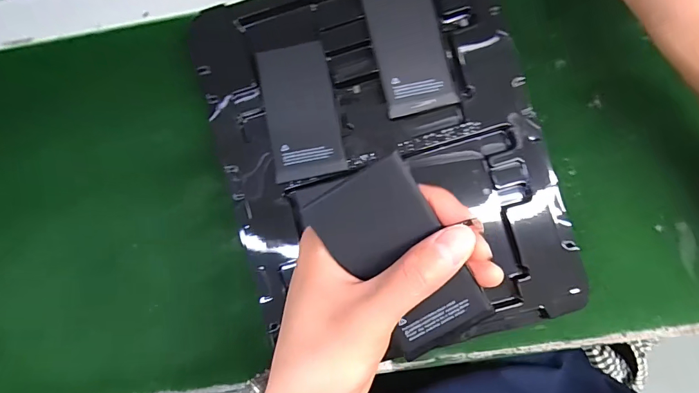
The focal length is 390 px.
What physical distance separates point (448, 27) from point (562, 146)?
12.2 cm

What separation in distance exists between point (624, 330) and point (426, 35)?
258 millimetres

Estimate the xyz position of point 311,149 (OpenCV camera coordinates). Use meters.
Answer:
(-0.027, -0.033, 0.275)

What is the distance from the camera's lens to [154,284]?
31.6cm

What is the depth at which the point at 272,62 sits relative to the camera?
285 mm

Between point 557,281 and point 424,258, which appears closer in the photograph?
point 424,258

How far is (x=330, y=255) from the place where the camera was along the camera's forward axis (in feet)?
0.589

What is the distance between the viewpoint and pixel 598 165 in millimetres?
292

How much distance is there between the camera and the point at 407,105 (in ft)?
0.902

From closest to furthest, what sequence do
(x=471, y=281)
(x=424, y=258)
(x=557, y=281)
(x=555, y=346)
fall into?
1. (x=424, y=258)
2. (x=471, y=281)
3. (x=557, y=281)
4. (x=555, y=346)

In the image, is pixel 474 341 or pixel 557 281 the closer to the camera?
pixel 557 281

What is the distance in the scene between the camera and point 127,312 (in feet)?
1.023

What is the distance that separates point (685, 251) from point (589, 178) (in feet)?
0.279

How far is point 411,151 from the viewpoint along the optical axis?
0.276 m

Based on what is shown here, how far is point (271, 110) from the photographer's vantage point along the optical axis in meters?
0.282

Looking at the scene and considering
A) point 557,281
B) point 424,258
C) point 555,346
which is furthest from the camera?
point 555,346

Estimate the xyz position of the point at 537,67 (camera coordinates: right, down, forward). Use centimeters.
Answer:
(14.2, -9.7, 29.7)

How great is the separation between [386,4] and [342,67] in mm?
52

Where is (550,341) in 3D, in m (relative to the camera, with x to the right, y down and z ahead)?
(0.148, 0.107, 0.291)

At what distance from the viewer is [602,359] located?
0.433m

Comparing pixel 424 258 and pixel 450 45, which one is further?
pixel 450 45

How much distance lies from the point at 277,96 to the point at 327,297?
0.537 ft

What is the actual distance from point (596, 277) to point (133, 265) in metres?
0.355
